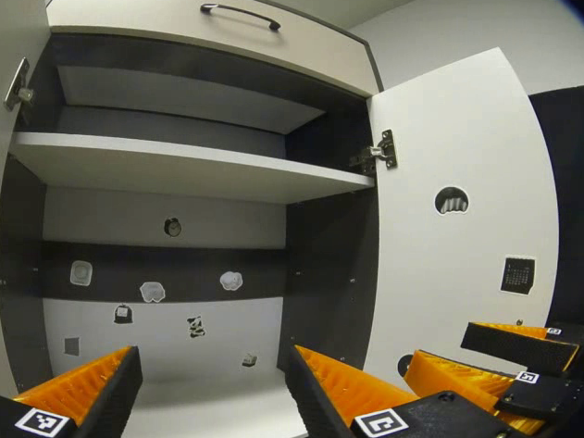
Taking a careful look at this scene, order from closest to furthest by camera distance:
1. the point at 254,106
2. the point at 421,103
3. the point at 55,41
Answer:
the point at 55,41 → the point at 421,103 → the point at 254,106

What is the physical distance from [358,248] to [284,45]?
326 millimetres

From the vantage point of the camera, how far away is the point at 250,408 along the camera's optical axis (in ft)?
1.367

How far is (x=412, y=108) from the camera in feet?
1.123

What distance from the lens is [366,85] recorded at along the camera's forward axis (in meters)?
0.389

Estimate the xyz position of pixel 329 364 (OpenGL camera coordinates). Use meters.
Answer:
(0.021, -0.075, -0.121)

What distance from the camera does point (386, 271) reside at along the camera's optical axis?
0.376 metres

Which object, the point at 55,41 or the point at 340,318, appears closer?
the point at 55,41

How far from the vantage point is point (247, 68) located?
12.80 inches

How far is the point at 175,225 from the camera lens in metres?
0.497

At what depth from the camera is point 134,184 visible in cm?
39.3

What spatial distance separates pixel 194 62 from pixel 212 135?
23.6 centimetres

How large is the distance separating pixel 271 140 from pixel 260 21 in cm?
31.0

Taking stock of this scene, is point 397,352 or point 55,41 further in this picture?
point 397,352

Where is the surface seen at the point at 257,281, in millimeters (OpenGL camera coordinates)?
(-64, -140, -565)

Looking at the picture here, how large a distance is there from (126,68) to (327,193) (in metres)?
0.359

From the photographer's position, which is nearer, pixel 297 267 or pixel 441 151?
pixel 441 151

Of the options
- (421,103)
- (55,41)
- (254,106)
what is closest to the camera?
(55,41)

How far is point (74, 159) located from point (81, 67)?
179 mm

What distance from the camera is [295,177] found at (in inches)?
13.95

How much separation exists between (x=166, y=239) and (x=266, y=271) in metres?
0.207

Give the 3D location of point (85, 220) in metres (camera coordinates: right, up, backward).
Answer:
(-0.343, -0.004, -0.409)

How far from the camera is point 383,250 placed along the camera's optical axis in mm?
384
